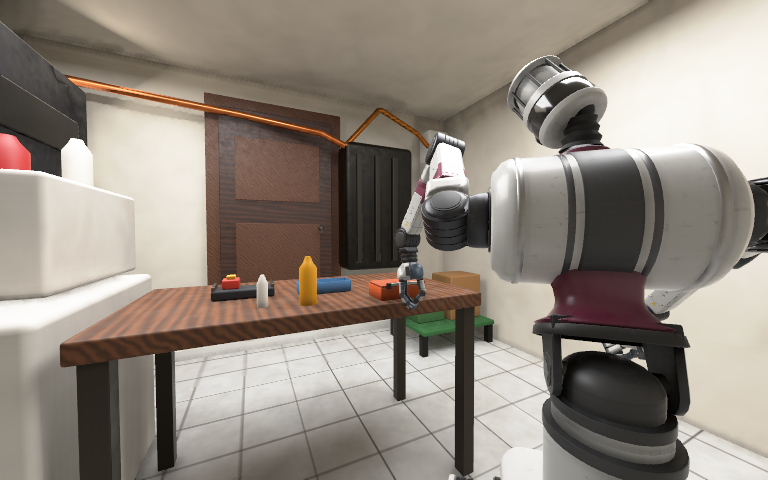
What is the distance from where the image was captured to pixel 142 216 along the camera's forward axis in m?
2.241

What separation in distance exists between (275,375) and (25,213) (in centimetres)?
165.8

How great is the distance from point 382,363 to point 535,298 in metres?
1.389

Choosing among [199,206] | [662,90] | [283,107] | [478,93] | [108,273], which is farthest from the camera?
[478,93]

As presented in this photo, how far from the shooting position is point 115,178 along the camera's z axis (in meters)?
2.165

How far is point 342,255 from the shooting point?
8.868 ft

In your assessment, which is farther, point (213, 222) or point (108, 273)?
point (213, 222)

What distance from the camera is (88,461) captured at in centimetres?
69.1

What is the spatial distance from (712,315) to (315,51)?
9.695 feet

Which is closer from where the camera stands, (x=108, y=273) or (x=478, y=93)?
(x=108, y=273)

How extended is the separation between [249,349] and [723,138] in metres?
3.472

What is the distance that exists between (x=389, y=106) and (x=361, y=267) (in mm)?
1788

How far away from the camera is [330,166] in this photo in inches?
108.18

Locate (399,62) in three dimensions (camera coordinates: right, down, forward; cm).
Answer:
(12.5, -143.5, 227.0)

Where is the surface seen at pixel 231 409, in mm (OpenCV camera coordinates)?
(-912, 1013, 1679)

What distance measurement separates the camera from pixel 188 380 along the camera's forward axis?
6.593 feet

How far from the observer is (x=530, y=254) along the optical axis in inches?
17.29

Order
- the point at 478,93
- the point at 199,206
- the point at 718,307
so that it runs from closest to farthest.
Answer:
1. the point at 718,307
2. the point at 199,206
3. the point at 478,93

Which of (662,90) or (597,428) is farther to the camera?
(662,90)

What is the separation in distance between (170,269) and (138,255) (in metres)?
0.240

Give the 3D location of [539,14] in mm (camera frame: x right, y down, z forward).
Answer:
(981, -1423, 1772)

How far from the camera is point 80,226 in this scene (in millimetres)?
1052

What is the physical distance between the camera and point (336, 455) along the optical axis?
1331 millimetres
